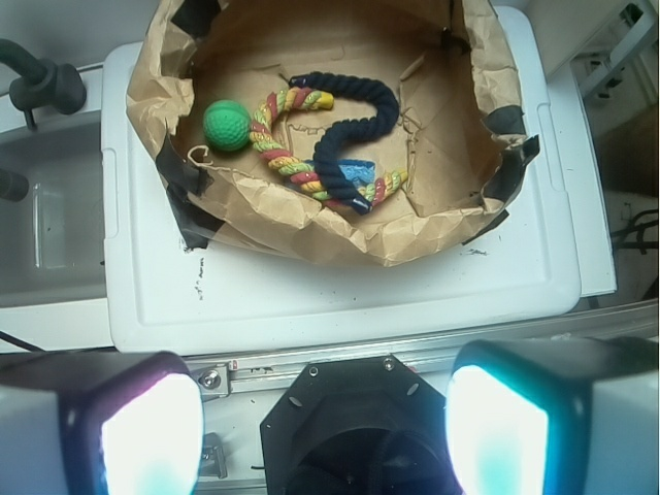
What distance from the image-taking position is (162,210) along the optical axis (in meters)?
0.301

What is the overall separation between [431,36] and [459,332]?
25.7 cm

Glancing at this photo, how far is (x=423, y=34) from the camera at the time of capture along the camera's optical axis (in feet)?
0.919

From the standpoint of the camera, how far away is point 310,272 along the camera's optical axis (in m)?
0.294

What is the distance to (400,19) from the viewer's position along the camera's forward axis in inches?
10.84

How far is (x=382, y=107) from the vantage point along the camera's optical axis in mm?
281

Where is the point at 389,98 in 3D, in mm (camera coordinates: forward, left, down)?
(280, -63, -128)

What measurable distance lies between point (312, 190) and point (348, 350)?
0.140 metres

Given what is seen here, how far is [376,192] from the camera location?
269mm

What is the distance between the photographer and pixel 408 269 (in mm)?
295

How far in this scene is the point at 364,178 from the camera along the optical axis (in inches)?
10.57

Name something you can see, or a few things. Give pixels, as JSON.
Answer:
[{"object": "blue rope", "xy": [356, 130]}, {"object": "paper wall", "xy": [309, 222]}]

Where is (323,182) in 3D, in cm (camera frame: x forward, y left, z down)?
(24.3, -0.7, -5.0)
